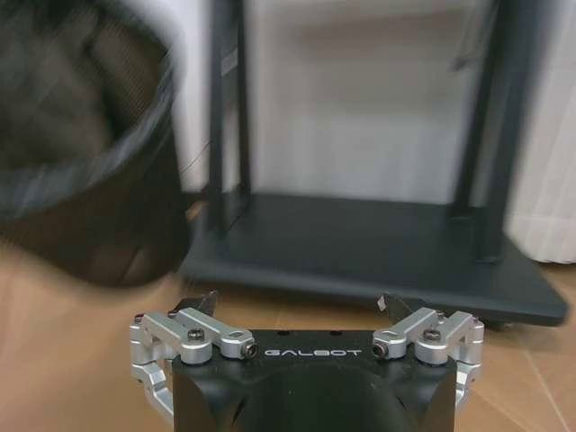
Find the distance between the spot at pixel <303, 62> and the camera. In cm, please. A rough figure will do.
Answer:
Estimated at 74 cm.
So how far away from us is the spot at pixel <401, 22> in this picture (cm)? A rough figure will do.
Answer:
Looks like 66 cm.
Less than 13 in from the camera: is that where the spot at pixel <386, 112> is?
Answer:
Nope.
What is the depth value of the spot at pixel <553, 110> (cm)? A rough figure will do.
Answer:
Maybe 61 cm.
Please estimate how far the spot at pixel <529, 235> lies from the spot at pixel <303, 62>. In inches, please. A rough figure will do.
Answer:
The distance is about 23 in.
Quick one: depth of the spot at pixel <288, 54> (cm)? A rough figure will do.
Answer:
Approximately 74 cm.
